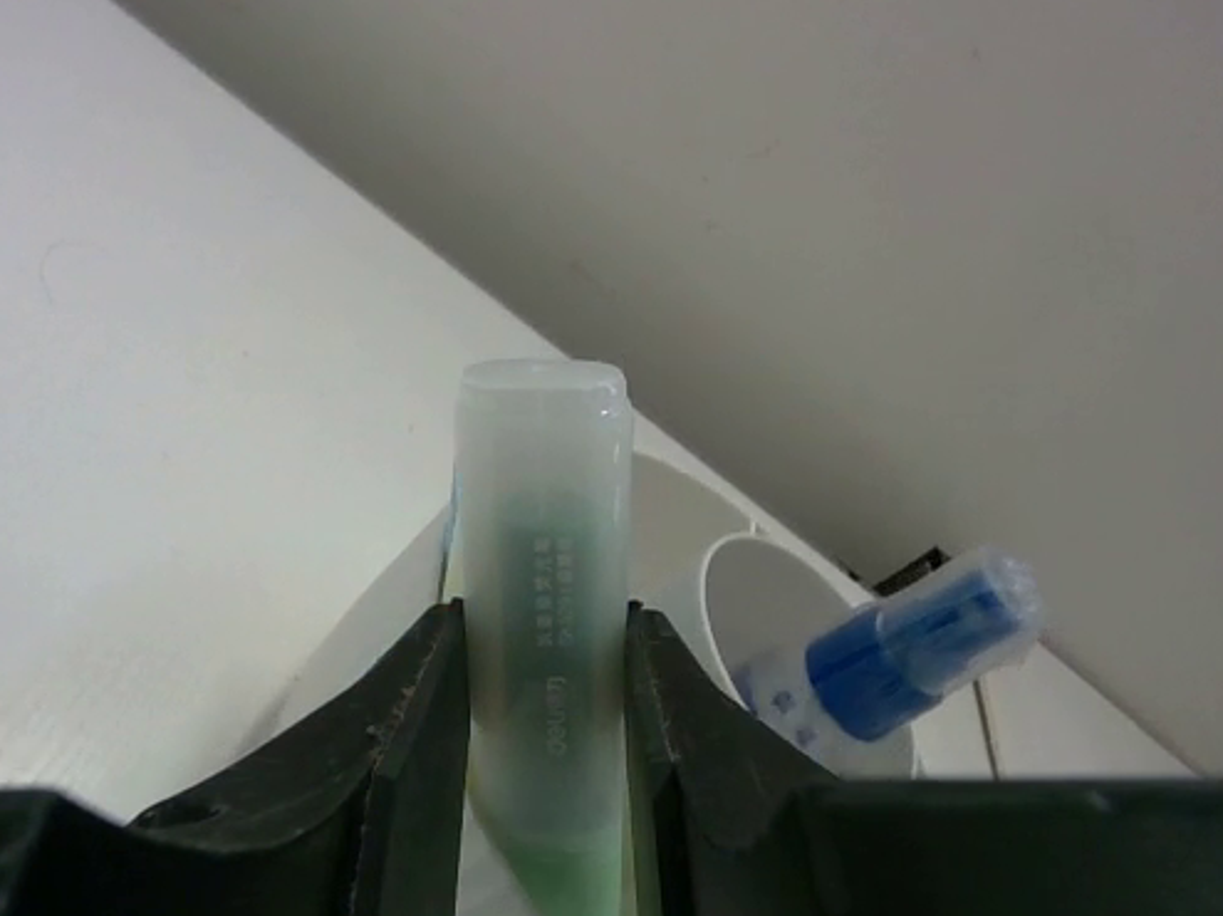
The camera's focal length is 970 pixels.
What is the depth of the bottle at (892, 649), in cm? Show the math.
True size: about 2.3 cm
Opposite edges: (871, 604), (923, 711)
Size in pixels = sqrt((923 - 871)^2 + (711 - 604)^2) = 119 px
Depth = focal length * true size / size in pixels = 970 * 2.3 / 119 = 18.7 cm
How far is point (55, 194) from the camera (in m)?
0.301
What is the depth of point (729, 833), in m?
0.066
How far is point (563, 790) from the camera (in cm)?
14.0
